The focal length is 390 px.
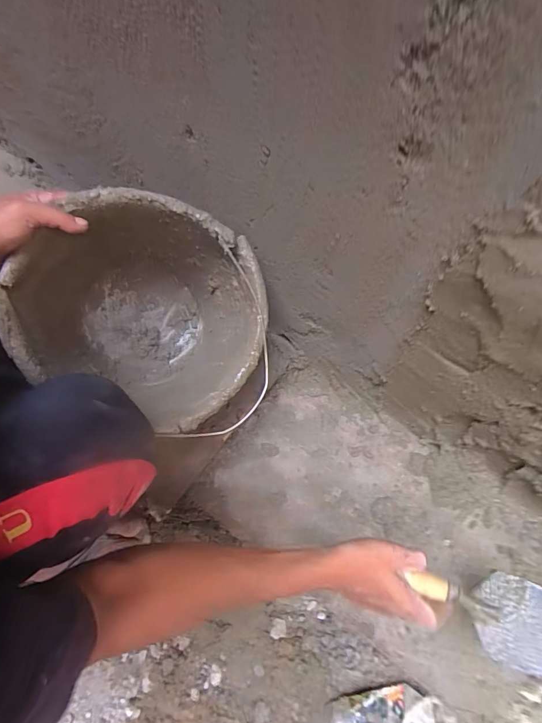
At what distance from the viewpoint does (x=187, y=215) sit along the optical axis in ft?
1.539

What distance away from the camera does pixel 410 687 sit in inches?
20.35

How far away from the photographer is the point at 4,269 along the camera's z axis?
41.7 centimetres

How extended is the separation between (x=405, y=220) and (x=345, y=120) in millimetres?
95

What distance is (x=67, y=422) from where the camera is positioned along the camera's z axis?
30.6cm

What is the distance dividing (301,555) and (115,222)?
44.6cm

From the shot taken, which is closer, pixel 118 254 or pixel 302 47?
pixel 302 47

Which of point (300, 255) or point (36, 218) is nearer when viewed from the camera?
point (36, 218)

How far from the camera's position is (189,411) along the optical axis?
495 millimetres

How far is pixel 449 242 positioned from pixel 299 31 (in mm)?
194

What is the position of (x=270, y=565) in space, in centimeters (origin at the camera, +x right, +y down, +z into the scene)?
(0.0, 21.5, 39.6)

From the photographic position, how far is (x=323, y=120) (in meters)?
0.327

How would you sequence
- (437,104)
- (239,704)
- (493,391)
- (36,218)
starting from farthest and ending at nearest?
(239,704) → (493,391) → (36,218) → (437,104)

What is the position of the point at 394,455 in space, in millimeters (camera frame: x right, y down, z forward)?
(204, 157, 634)

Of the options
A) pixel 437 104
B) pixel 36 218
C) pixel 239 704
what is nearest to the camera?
pixel 437 104

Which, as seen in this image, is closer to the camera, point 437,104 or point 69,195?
point 437,104

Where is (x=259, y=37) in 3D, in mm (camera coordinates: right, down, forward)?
(-9, -248, 309)

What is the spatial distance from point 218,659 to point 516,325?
595 mm

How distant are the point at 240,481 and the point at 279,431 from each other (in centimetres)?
10.4

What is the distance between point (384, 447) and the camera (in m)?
0.641

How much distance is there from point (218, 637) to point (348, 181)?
628 millimetres

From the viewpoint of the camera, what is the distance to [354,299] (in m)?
0.479

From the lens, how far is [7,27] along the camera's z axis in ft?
1.691
